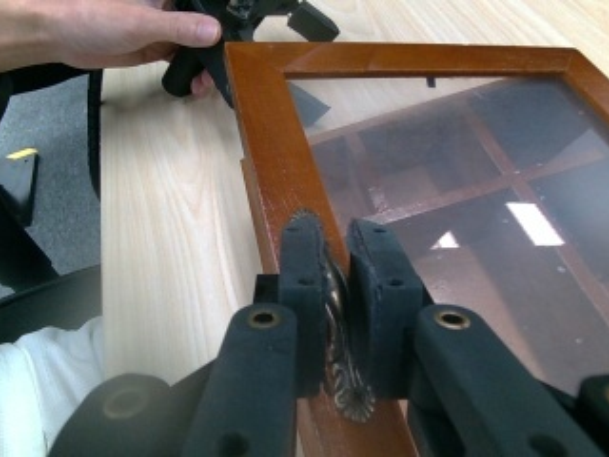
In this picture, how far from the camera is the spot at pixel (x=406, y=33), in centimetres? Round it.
36 centimetres
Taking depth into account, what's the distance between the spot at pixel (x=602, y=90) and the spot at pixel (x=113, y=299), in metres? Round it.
0.33 metres
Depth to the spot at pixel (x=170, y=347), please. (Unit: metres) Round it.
0.24 metres
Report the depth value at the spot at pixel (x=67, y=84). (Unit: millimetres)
1538 millimetres
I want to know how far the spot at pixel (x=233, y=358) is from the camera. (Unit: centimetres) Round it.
6 centimetres
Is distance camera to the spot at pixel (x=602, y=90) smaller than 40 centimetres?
Yes
